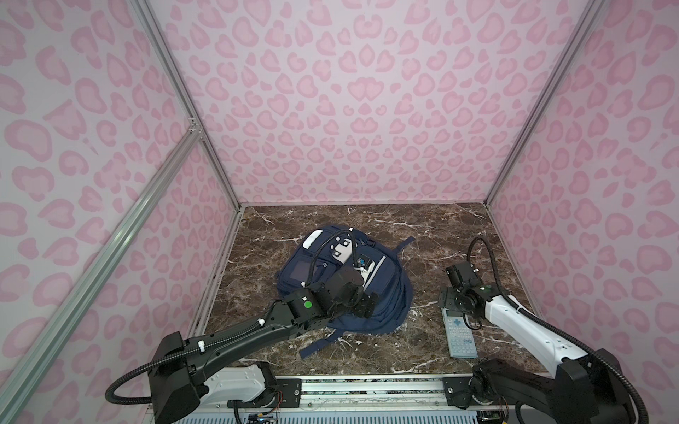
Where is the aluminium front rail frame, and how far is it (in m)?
(341, 396), 0.749 m
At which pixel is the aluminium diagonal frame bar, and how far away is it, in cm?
(142, 195), 71.0 cm
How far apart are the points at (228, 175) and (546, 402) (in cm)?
122.9
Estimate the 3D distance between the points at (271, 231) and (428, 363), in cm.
77.0
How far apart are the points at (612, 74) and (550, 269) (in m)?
0.590
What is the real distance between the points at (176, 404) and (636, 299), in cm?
99.8
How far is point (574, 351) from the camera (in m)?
0.440
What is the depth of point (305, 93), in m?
0.901
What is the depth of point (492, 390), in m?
0.629
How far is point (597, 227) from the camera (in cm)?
74.1
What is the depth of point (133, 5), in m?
0.683
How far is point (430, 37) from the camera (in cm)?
78.4
